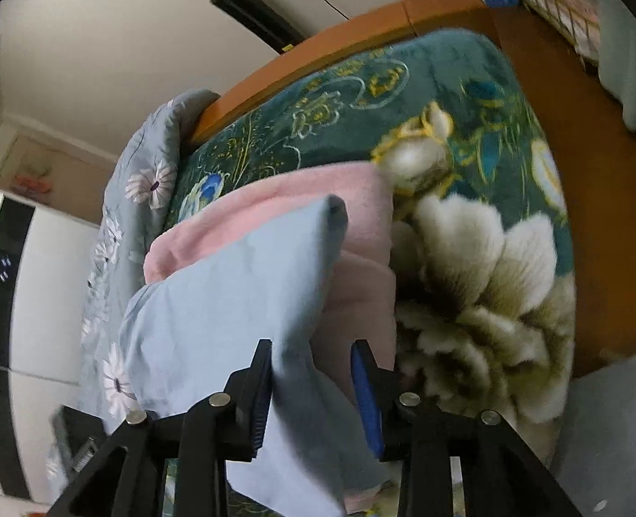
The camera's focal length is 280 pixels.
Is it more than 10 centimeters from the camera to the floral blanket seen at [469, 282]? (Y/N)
Y.

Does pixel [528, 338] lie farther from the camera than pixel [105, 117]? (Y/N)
N.

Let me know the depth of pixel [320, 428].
Roughly 11.0 centimeters.

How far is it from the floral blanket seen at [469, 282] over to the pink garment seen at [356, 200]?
Roughly 9.7 centimeters.

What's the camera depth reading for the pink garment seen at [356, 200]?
Roughly 18.0 centimeters.

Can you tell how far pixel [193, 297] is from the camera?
Roughly 17.8 centimeters.

